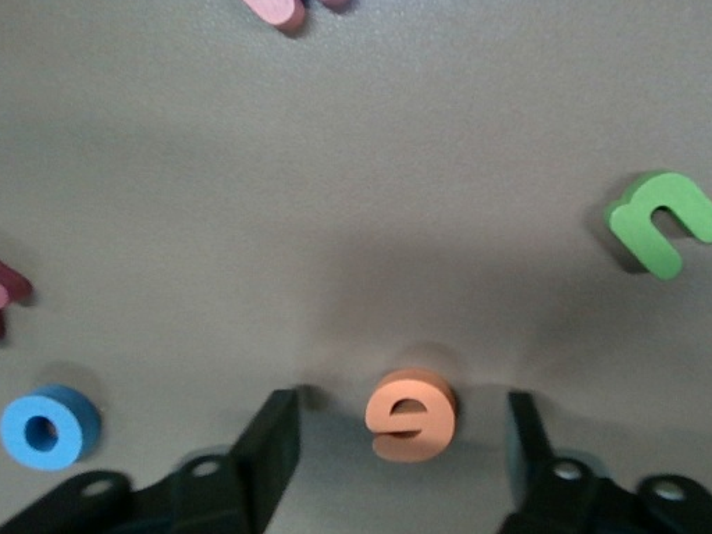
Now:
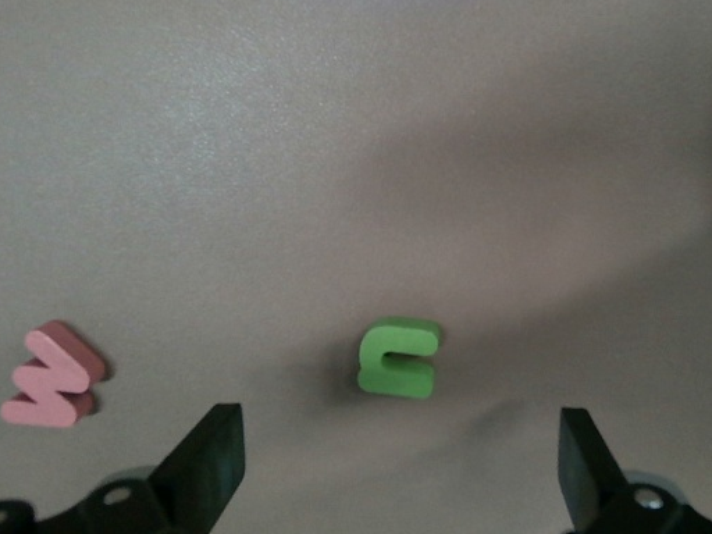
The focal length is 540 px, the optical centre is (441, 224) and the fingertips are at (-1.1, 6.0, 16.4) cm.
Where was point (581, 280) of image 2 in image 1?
out of view
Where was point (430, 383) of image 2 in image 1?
[678, 265]
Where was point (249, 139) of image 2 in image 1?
out of view
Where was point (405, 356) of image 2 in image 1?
[678, 227]
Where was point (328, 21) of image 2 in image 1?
out of view
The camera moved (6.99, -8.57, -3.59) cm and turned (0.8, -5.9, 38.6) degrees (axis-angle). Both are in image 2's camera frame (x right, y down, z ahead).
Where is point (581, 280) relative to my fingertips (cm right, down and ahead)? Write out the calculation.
Same point in image 1: out of view, so can't triangulate
Depth by eye ≈ 16.7 cm
Right of the camera = (x - centre x) · depth / focal length = (581 - 441) · 16.7 / 540 = 4.3 cm
Down from the camera = (y - centre y) · depth / focal length = (280 - 224) · 16.7 / 540 = 1.7 cm
Offset = (right, down, depth) - fingertips = (4.3, 1.7, 16.7) - (-1.1, 6.0, 16.4) = (5.4, -4.3, 0.3) cm
Between the fingers? no
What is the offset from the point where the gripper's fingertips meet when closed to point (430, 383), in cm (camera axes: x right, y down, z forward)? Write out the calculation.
Same point in image 1: (678, 265)
Lens distortion: small
Without the rotation = (678, 265) rotated by (-0.8, 5.9, -38.6) degrees = (718, 91)
Parallax in y = 91 - 383 = -292 px
Pixels from centre = 91 - 224 = -133 px
Depth = (focal length · move down - pixels from centre · move ahead) / parallax = (540 · (-8.57) - (-133) · (-3.59)) / (-292) = (-4627.8 - 477.47) / (-292) = -5105.27 / (-292) = 17.5 cm
Right of the camera = (x - centre x) · depth / focal length = (430 - 441) · 17.5 / 540 = -0.4 cm
Down from the camera = (y - centre y) · depth / focal length = (383 - 224) · 17.5 / 540 = 5.2 cm
Offset = (right, down, depth) - fingertips = (-0.4, 5.2, 17.5) - (-1.1, 6.0, 16.4) = (0.7, -0.8, 1.1) cm
Between the fingers? maybe
